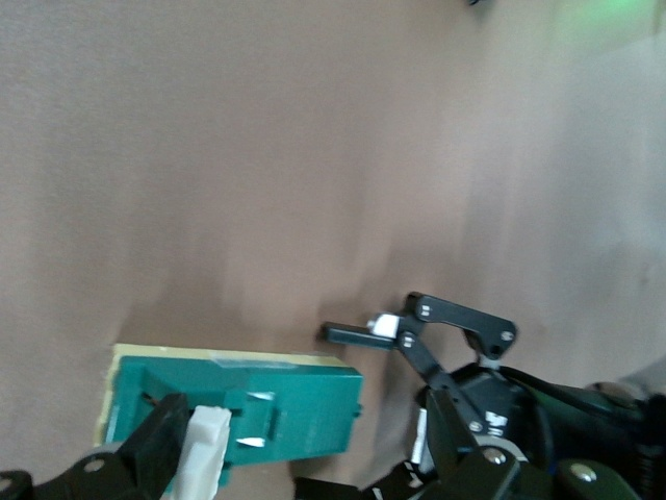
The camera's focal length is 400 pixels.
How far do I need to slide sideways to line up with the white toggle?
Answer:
For the white toggle: 1.2 inches left.
